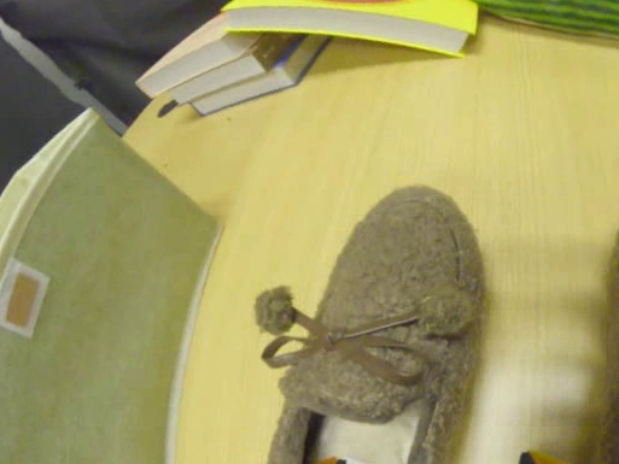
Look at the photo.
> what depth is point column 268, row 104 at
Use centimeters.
About 48.2 centimeters.
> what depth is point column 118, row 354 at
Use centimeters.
About 24.7 centimeters.
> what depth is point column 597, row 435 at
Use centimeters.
About 13.0 centimeters.
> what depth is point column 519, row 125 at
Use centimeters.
About 27.8 centimeters.
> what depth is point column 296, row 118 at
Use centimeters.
About 42.5 centimeters.
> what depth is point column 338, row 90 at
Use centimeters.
About 42.7 centimeters.
